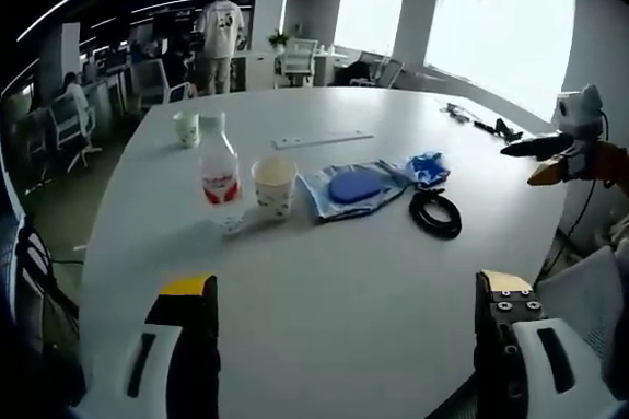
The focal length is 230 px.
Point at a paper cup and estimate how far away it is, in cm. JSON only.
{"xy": [274, 172], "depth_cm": 34.7}
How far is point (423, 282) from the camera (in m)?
0.287
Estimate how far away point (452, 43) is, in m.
2.197
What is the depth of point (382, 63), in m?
2.470
